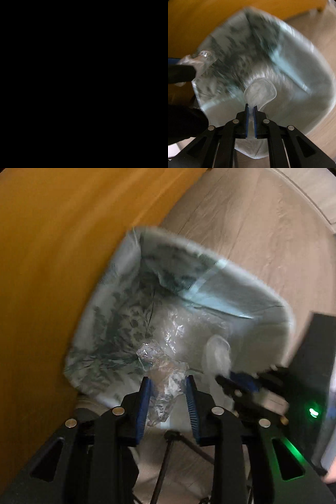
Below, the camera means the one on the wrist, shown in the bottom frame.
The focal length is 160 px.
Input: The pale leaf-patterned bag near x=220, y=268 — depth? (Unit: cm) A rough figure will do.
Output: 19 centimetres.
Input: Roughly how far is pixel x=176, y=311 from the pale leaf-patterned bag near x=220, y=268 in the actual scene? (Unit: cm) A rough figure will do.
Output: 15 centimetres.
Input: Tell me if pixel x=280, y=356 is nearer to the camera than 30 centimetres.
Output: Yes.
